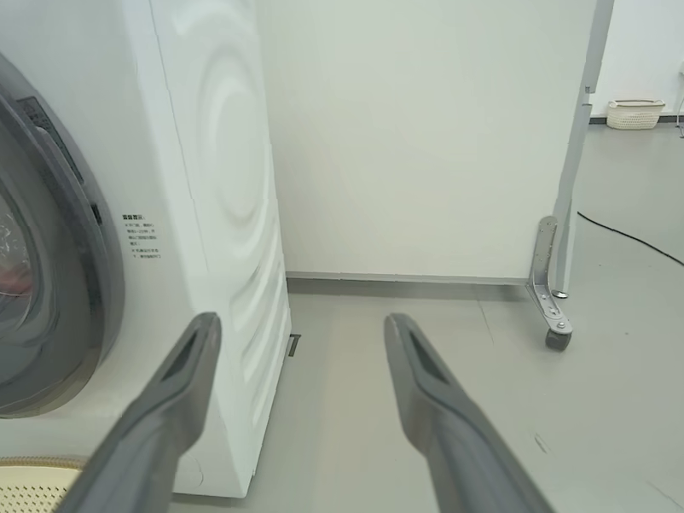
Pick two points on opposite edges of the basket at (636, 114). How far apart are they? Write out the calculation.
Physical size ≈ 29.0 cm
Edge pixels: (607, 114), (659, 114)
Apparent size = 659 - 607 = 52 px
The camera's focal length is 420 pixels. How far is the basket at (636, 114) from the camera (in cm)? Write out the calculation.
Depth = focal length · physical size / apparent size = 420 · 29.0 / 52 = 234.2 cm
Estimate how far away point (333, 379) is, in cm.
81.4
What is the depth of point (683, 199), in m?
1.40
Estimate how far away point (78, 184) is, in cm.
34.4
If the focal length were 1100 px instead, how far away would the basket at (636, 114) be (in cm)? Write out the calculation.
Depth = focal length · physical size / apparent size = 1100 · 29.0 / 52 = 613.5 cm
